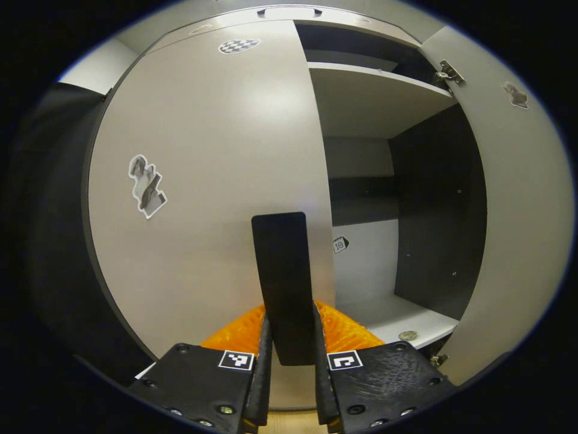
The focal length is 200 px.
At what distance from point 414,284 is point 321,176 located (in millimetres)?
406

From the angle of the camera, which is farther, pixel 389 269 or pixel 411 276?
pixel 389 269

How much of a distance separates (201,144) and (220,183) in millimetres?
41

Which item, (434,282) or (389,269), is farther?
(389,269)

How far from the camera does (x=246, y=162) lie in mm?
133

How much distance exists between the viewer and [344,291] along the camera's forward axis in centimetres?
45.0

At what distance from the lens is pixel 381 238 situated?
436 millimetres

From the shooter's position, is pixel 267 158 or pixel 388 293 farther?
pixel 388 293

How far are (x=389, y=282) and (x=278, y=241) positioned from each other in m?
0.49

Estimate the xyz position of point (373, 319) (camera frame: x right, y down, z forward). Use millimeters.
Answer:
(183, 255, 333)

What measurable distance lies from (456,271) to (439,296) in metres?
0.08

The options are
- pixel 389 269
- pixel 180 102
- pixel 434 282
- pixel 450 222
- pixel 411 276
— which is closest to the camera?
pixel 180 102

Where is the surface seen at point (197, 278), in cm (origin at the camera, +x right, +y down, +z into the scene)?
(-7.5, 5.6, 13.6)

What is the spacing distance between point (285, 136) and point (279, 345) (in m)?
0.17

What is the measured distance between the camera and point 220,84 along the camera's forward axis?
0.412 feet

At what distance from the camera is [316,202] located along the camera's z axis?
138 millimetres

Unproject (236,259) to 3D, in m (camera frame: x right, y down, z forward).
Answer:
(-0.040, 0.036, 0.137)

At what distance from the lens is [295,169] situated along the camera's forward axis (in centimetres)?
13.5

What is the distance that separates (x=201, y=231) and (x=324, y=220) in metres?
0.09

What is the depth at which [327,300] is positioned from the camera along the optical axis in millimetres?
143

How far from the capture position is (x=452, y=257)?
0.763 ft

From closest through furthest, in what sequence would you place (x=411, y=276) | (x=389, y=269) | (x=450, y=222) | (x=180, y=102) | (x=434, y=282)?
1. (x=180, y=102)
2. (x=450, y=222)
3. (x=434, y=282)
4. (x=411, y=276)
5. (x=389, y=269)

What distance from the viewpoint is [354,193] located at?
425mm
